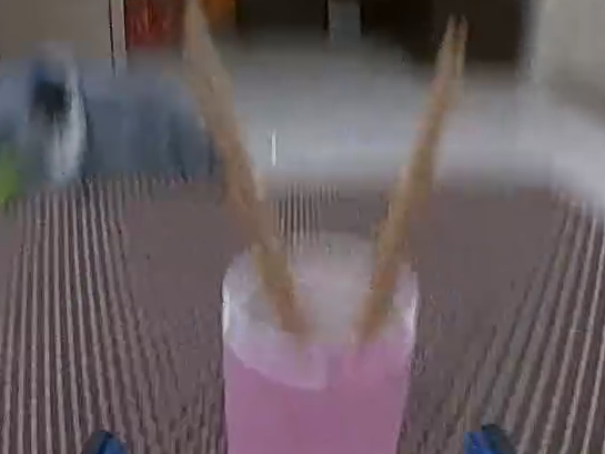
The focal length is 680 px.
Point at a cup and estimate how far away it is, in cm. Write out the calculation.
Position in the image: (314, 410)
Endpoints: (225, 387), (406, 387)
Size in the image = 406 - 225 = 181 px
Physical size ≈ 7.3 cm
Distance from the camera = focal length * physical size / size in the image = 680 * 7.3 / 181 = 27.4 cm
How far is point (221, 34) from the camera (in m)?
4.229
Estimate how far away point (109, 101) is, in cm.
69.0
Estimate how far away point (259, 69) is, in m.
3.714
